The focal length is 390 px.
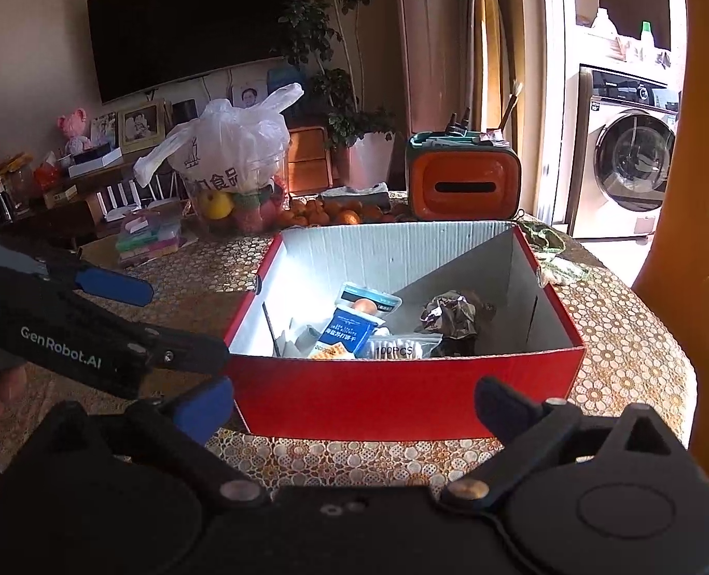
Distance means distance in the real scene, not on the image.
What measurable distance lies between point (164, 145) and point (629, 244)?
6.587 feet

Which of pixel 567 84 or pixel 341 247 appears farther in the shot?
pixel 567 84

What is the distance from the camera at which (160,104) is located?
5.801ft

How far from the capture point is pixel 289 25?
1381 millimetres

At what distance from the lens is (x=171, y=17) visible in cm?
145.4

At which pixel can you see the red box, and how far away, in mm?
(406,391), 270 mm

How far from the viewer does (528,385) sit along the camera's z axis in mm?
259

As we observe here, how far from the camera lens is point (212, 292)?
1.778ft

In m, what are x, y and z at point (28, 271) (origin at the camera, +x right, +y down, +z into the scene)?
(-0.158, -0.008, 0.138)

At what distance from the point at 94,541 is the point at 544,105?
1.663m

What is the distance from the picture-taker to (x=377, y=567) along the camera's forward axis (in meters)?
0.041

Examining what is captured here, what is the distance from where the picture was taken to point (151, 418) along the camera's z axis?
0.251 feet

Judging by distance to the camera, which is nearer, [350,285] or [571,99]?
[350,285]

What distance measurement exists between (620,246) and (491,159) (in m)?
1.513

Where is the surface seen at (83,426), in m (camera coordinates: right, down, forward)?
(-0.061, 0.031, 0.068)

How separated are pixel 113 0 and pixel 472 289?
228.0 centimetres

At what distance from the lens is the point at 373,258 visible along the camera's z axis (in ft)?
1.461

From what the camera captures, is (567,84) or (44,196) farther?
(44,196)
